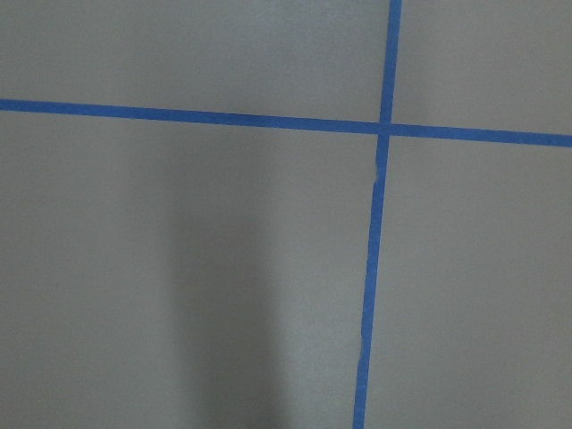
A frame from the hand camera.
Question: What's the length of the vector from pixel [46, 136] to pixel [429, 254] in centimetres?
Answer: approximately 35.3 cm

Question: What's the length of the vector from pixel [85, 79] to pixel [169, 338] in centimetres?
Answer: approximately 24.1 cm

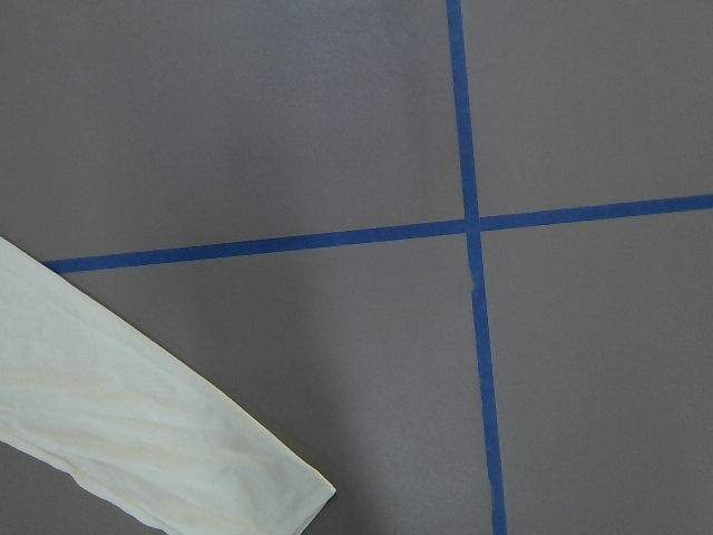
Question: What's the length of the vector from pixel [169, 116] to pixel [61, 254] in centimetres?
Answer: approximately 12.5 cm

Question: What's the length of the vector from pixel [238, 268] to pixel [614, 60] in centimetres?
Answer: approximately 29.7 cm

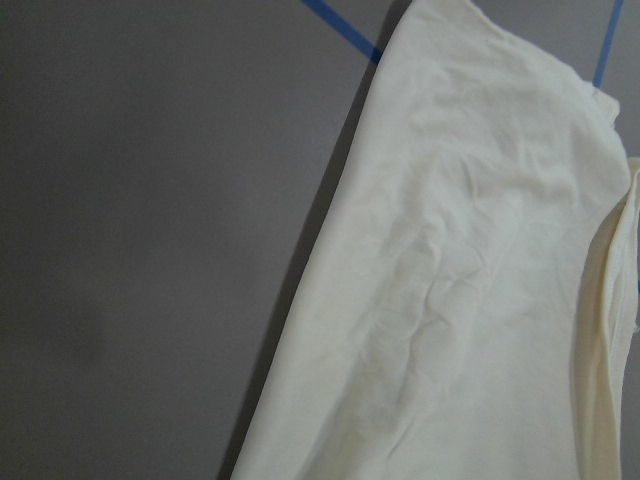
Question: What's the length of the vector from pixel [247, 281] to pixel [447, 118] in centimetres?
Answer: approximately 16.6 cm

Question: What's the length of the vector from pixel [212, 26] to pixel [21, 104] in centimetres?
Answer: approximately 9.7 cm

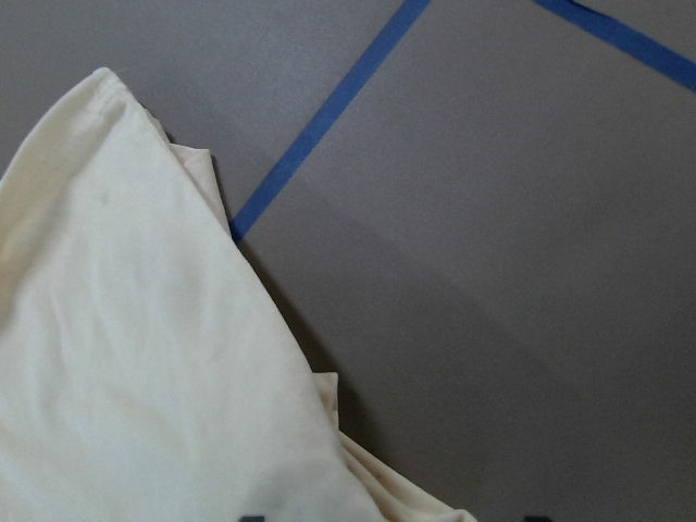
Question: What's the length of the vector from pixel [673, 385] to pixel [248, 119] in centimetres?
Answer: approximately 20.7 cm

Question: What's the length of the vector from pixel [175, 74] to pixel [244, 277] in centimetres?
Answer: approximately 12.0 cm

